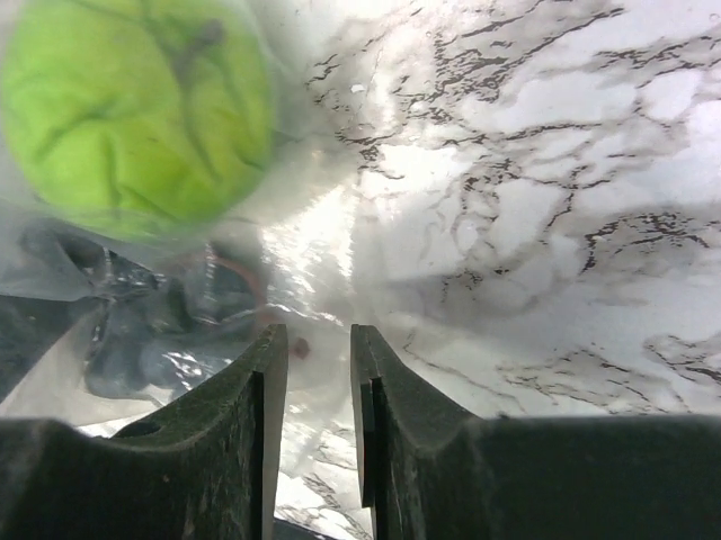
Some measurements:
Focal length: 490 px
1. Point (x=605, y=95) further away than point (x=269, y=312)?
nope
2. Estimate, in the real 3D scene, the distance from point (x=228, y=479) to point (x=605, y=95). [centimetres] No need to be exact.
11
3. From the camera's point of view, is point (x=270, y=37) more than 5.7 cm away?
yep
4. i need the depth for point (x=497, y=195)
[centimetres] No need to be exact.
13
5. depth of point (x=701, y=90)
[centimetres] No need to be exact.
10
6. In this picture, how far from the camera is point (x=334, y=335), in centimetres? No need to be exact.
18
